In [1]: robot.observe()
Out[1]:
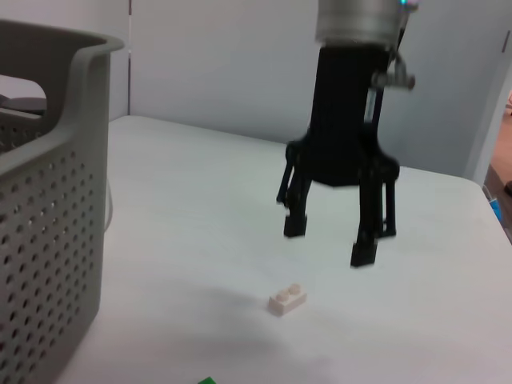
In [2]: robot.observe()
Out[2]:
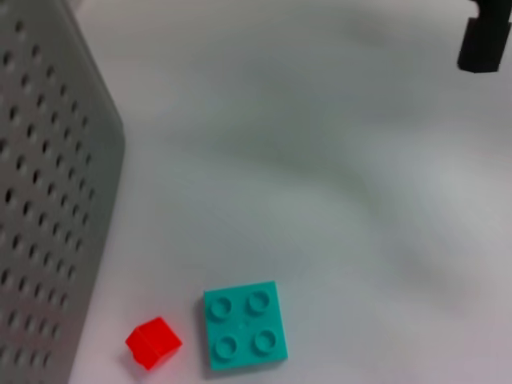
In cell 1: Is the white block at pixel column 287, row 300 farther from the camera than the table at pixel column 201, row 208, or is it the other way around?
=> The table.
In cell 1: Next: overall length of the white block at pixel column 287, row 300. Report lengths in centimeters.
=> 3.1 centimeters.
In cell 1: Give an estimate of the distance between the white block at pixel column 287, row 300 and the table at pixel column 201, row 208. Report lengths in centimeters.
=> 19.5 centimeters.
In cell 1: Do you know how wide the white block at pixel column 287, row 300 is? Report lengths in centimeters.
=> 1.7 centimeters.
